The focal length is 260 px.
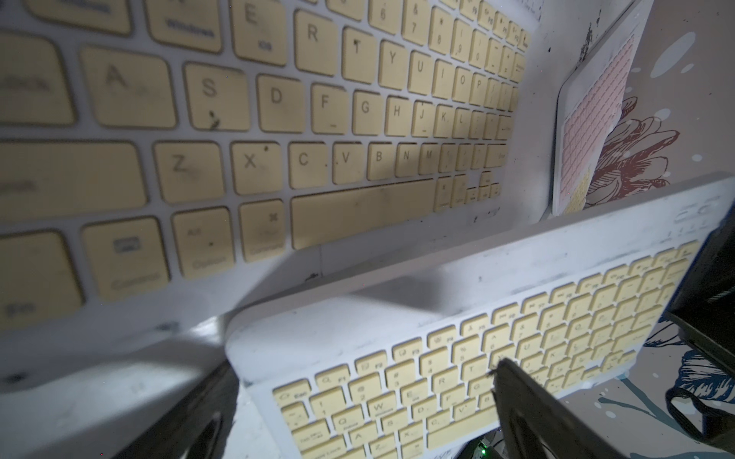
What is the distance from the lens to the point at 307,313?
0.283 feet

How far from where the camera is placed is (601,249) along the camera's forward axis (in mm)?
119

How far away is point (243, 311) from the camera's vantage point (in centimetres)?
8.5

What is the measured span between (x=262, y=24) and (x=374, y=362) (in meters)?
0.112

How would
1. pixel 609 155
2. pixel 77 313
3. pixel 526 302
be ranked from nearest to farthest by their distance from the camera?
pixel 77 313 → pixel 526 302 → pixel 609 155

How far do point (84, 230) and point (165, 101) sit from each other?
3.3 centimetres

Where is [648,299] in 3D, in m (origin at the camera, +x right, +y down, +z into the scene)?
(0.169, 0.042, 0.153)

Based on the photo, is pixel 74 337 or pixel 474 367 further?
pixel 474 367

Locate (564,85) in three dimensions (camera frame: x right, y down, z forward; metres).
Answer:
(0.187, -0.123, 0.241)

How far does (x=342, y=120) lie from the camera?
0.294ft

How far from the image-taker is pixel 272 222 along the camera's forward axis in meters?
0.084

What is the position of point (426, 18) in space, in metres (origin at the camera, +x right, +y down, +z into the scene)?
(0.024, -0.077, 0.102)

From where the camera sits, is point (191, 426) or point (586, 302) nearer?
point (191, 426)

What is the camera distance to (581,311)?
138mm

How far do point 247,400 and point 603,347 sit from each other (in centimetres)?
20.7

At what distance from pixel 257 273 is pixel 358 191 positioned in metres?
0.047

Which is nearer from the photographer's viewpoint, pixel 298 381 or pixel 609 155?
pixel 298 381

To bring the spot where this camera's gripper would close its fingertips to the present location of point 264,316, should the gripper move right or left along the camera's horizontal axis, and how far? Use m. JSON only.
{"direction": "left", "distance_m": 0.033}

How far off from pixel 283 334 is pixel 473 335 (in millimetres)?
83

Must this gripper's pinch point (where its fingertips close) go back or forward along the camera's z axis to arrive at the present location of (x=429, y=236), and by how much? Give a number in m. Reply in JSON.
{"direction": "forward", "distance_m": 0.061}

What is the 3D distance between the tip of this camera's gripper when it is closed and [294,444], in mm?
49

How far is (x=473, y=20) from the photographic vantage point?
0.121 metres

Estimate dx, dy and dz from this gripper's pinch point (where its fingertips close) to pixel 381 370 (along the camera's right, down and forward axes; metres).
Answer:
(0.006, 0.006, 0.012)

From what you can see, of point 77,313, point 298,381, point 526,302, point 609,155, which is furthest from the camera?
point 609,155

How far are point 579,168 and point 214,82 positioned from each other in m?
0.406

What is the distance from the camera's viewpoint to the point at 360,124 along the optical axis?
9.5 cm

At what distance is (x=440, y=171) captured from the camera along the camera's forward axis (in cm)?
13.7
